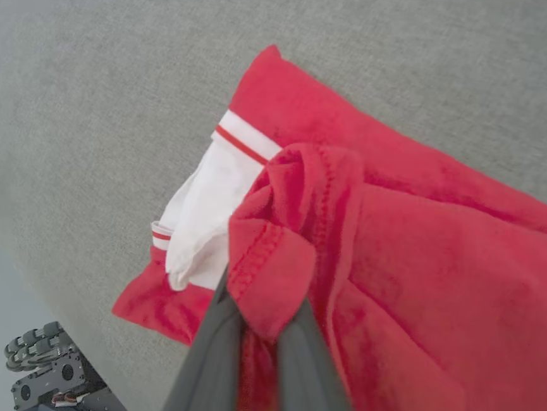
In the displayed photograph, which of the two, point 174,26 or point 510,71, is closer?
point 510,71

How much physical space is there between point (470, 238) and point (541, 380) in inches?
2.45

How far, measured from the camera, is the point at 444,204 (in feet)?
0.472

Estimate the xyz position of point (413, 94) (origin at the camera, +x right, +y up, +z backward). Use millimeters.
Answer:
(75, 60, -171)

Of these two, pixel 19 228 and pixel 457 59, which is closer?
pixel 457 59

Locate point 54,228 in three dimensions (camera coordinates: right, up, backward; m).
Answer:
(-0.187, -0.020, -0.253)

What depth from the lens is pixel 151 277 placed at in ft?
0.566

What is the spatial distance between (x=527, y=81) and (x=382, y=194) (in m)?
0.096

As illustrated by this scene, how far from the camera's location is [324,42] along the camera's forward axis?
19.1 cm

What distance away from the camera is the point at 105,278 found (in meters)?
0.226

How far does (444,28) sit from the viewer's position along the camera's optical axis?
0.174 meters

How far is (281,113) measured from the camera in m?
0.156

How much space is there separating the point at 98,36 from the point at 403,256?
29.7cm

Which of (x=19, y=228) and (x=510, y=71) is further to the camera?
(x=19, y=228)

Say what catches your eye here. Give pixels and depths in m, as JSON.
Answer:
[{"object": "garment", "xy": [448, 276], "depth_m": 0.140}]

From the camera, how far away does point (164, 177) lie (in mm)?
212

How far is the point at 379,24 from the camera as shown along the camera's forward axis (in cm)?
18.4

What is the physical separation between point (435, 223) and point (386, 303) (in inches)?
1.63
